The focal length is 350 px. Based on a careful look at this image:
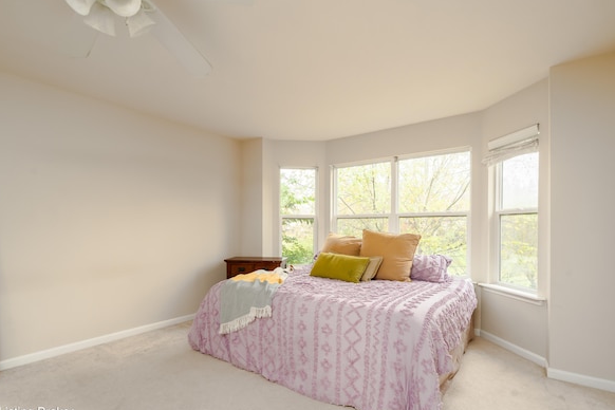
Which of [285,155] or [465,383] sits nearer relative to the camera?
[465,383]

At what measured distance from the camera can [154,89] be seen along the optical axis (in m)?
3.03

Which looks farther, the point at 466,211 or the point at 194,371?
the point at 466,211

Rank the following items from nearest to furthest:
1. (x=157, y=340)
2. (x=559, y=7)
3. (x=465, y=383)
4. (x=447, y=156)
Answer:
(x=559, y=7) < (x=465, y=383) < (x=157, y=340) < (x=447, y=156)

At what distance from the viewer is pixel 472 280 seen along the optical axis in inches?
148

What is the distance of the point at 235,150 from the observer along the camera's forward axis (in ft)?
15.8

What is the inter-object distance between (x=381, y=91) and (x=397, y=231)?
1847 millimetres

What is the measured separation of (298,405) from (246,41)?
7.82ft

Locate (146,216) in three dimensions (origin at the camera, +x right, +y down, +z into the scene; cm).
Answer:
(-175, 12, 369)

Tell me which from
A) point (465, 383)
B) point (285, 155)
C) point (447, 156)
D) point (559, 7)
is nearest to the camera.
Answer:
point (559, 7)

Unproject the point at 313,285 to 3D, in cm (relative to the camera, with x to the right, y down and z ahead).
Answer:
(5, 68, 289)

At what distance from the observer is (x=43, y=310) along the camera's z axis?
2.88 metres

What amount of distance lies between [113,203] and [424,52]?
3.11 meters

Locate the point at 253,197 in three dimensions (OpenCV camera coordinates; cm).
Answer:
(-76, -11, 475)

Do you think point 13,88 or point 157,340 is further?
point 157,340

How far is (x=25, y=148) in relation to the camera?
281 cm

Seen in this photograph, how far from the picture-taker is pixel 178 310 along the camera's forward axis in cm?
399

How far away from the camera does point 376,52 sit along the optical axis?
2.42 metres

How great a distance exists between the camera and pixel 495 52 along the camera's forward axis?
248 cm

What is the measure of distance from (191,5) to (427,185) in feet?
10.6

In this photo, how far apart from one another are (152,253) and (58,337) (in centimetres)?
113

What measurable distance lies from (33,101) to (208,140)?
1.88 meters

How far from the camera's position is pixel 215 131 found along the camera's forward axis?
174 inches
